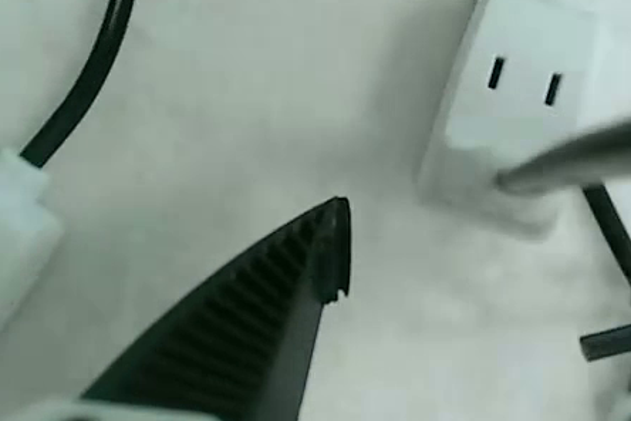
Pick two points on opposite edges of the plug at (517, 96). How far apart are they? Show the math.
True size ≈ 2.8 cm
Endpoints: (450, 75), (578, 116)
Apparent size = √((578 − 450)² + (116 − 75)²) = 134 px
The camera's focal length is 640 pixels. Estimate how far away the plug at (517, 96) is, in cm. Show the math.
Depth = focal length × true size ÷ apparent size = 640 × 2.8 ÷ 134 = 13.4 cm
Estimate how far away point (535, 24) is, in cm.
14.0
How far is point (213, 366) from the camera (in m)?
0.086
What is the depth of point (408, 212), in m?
0.149
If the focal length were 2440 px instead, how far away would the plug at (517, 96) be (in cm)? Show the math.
Depth = focal length × true size ÷ apparent size = 2440 × 2.8 ÷ 134 = 51.0 cm
